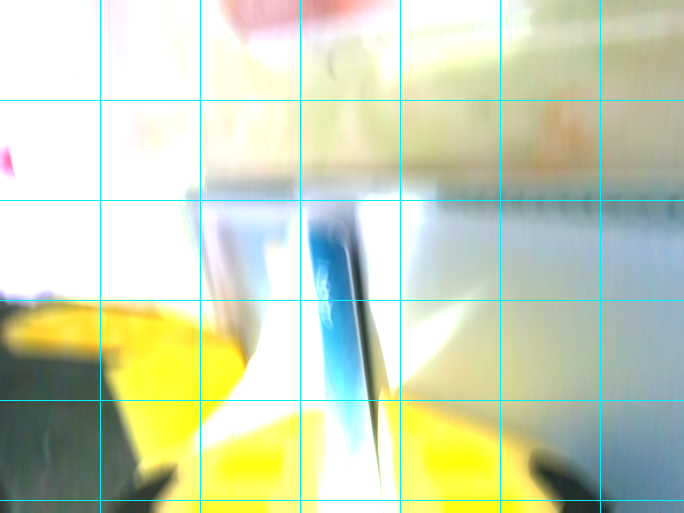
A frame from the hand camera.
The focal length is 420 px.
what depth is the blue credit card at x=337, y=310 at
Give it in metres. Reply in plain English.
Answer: The blue credit card at x=337, y=310 has a depth from the camera of 0.091 m.
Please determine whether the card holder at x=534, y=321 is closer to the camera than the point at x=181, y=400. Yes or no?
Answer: Yes.
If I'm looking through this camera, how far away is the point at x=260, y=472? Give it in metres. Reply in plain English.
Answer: Seen from the camera, the point at x=260, y=472 lies at a depth of 0.072 m.
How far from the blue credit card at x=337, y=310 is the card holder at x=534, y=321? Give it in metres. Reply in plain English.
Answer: Going straight from the card holder at x=534, y=321 to the blue credit card at x=337, y=310 covers 0.041 m.
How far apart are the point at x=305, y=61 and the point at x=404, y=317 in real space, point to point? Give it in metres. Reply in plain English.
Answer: Measured point to point, the point at x=305, y=61 and the point at x=404, y=317 are 0.060 m apart.
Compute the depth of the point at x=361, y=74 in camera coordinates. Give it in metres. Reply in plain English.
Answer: From the lens, the point at x=361, y=74 is about 0.082 m away.
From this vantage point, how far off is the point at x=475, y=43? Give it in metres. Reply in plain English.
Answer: The camera's distance to the point at x=475, y=43 comes out to 0.065 m.
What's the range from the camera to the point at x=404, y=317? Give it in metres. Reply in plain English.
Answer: The point at x=404, y=317 is at a depth of 0.084 m.
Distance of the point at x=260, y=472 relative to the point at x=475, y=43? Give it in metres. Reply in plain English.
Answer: A straight line from the point at x=475, y=43 to the point at x=260, y=472 would be 0.080 m long.
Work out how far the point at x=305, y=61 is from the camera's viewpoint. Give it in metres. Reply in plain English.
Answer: From where the picture was taken, the point at x=305, y=61 is about 0.092 m away.
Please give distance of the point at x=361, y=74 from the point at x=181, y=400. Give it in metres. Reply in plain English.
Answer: The straight-line distance between the point at x=361, y=74 and the point at x=181, y=400 is 0.095 m.
